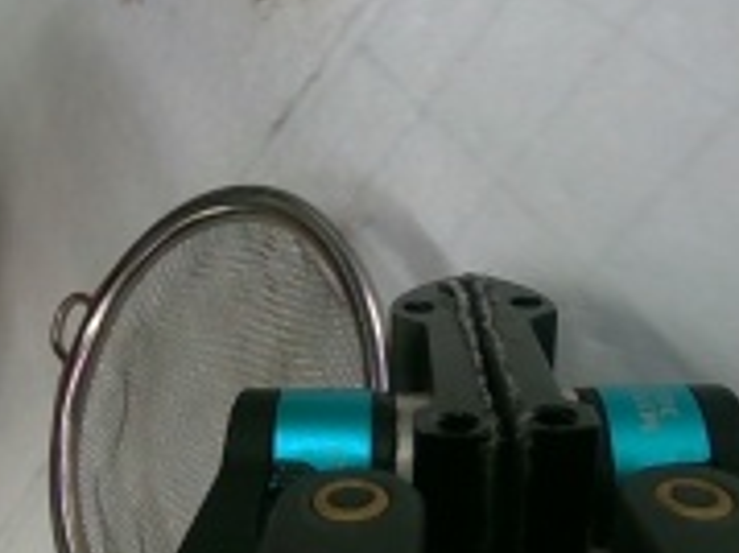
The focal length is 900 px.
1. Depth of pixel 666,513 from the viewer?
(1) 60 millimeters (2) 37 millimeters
(1) 60 millimeters
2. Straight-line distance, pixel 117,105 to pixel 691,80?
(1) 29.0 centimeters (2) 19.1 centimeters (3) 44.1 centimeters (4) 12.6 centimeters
(4) 12.6 centimeters
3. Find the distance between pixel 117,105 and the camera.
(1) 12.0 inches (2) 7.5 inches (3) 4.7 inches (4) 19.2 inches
(2) 7.5 inches
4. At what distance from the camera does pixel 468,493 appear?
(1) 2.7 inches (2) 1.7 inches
(1) 2.7 inches
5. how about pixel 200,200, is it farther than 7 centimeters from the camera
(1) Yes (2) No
(1) Yes
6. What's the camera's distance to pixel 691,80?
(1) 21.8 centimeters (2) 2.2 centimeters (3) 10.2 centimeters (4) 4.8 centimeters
(3) 10.2 centimeters
